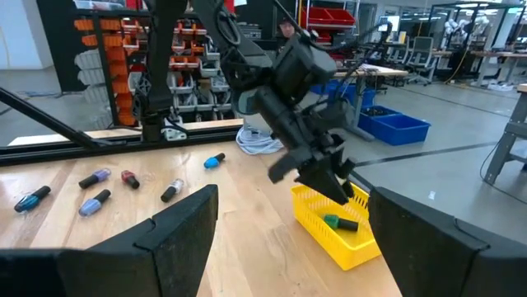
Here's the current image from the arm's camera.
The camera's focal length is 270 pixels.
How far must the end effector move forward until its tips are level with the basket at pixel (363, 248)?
182 mm or so.
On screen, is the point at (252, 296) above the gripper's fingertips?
No.
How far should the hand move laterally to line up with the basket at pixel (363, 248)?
I'd say 117 mm to the right.
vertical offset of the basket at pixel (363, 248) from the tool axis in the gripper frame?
The gripper should go 185 mm down.
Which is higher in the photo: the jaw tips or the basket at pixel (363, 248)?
The jaw tips are higher in the photo.
